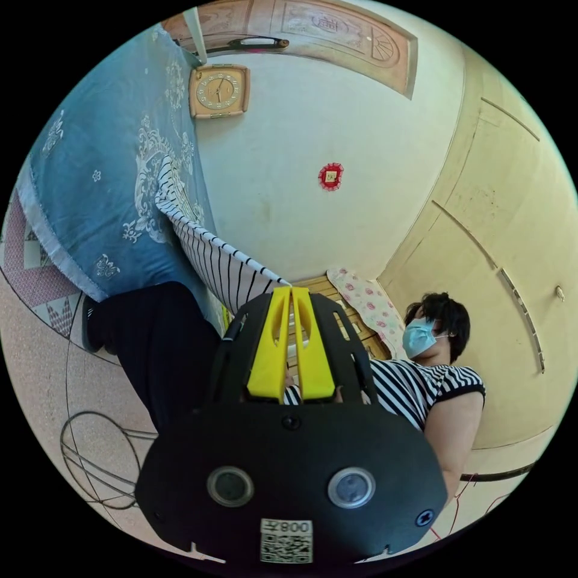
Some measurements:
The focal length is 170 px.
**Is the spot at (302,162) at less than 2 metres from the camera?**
yes

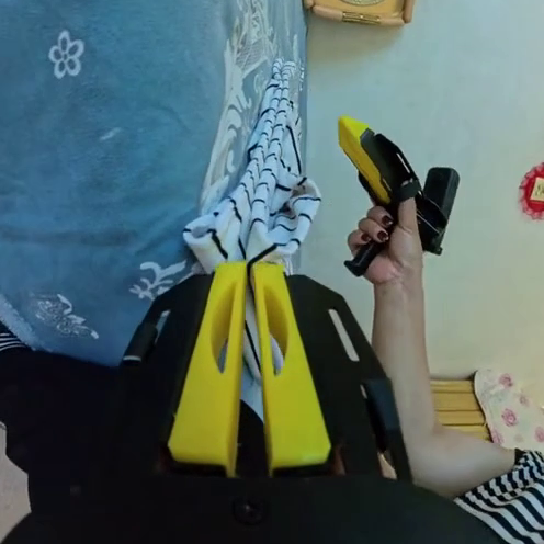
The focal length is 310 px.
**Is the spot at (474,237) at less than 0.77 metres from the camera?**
no

